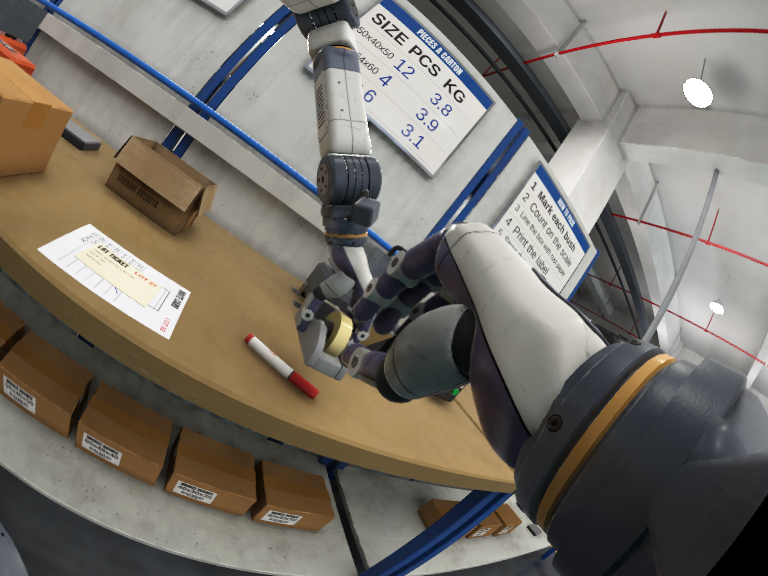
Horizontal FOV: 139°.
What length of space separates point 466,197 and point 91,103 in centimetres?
140.9

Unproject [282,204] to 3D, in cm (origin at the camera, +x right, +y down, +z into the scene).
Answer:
(-32.2, -26.4, 94.8)

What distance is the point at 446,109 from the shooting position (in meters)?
0.98

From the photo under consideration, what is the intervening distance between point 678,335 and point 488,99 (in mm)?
9859

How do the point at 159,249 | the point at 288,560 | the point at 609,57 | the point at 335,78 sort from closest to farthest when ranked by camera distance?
the point at 335,78
the point at 159,249
the point at 288,560
the point at 609,57

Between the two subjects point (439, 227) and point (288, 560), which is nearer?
point (288, 560)

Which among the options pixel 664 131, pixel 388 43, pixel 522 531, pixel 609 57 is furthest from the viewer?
pixel 609 57

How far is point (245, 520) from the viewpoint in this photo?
0.74 m

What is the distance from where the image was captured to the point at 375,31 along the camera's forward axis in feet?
2.65

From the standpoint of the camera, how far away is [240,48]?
2.361 ft

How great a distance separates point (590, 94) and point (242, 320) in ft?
14.28

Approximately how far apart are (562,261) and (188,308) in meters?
1.56

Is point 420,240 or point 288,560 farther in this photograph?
point 420,240

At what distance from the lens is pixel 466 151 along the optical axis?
1082mm

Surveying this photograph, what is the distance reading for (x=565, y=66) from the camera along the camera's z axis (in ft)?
8.78

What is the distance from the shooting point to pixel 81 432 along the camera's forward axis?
488 millimetres

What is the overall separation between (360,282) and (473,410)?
84.2cm

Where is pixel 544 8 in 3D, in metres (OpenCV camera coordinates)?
(1.804, -3.141, 2.252)

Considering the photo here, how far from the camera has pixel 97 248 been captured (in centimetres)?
31.2

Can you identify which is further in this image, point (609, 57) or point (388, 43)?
point (609, 57)

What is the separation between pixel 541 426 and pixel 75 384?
3.396 feet

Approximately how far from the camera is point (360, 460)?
1.390 feet

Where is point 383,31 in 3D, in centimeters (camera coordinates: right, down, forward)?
(-0.2, -85.2, 81.6)
